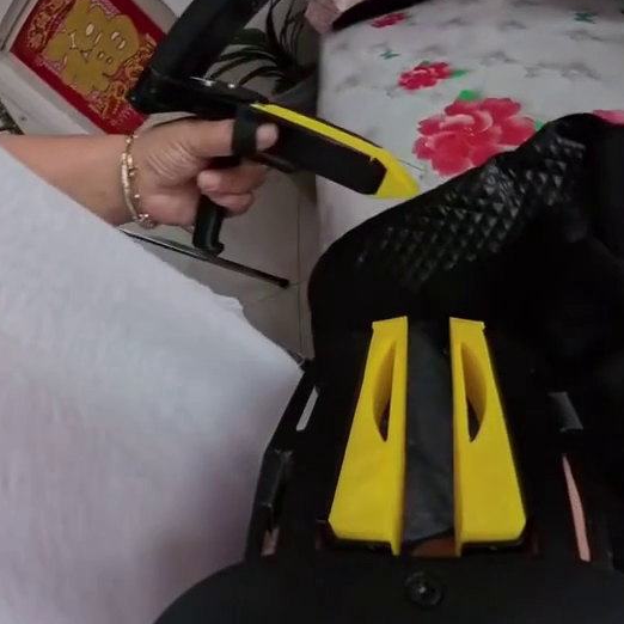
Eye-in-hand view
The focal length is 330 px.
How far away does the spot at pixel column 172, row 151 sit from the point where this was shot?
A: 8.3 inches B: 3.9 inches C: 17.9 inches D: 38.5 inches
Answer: A: 8.3 inches
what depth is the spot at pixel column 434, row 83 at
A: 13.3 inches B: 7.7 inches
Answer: A: 13.3 inches
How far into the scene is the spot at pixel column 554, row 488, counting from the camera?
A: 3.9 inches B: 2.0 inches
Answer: B: 2.0 inches
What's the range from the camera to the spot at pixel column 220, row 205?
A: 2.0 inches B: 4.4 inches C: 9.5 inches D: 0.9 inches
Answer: C: 9.5 inches
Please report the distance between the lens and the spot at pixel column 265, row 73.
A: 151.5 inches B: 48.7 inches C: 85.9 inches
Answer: B: 48.7 inches
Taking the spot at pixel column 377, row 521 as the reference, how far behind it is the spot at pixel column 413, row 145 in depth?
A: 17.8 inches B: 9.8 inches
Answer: B: 9.8 inches
